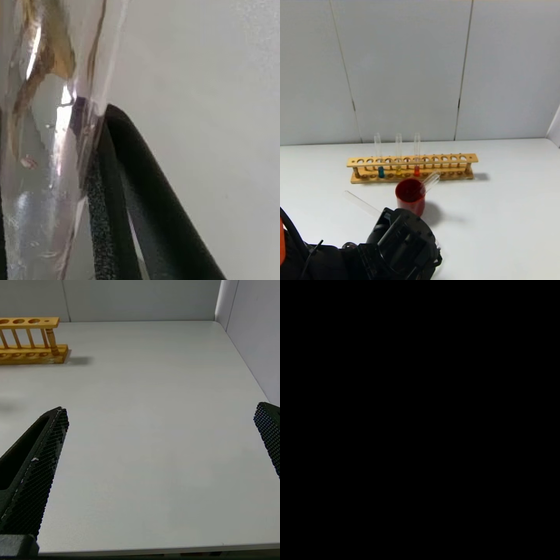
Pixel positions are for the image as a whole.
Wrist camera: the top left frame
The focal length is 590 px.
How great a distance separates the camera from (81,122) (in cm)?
11.0

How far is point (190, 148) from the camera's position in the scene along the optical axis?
371 mm

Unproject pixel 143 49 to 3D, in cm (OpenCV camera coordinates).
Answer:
(0.1, -4.7, 31.2)

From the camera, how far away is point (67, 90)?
0.10m

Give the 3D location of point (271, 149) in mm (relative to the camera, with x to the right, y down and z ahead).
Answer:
(60, 4, 303)

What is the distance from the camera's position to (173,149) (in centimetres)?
39.3

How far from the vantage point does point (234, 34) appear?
25.0cm

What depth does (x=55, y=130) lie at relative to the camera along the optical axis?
0.11 meters

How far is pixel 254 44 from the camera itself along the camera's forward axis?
0.807 ft

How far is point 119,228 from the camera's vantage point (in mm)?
96

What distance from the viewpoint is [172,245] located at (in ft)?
0.31

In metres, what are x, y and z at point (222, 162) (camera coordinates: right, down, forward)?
(0.044, 0.013, 0.356)
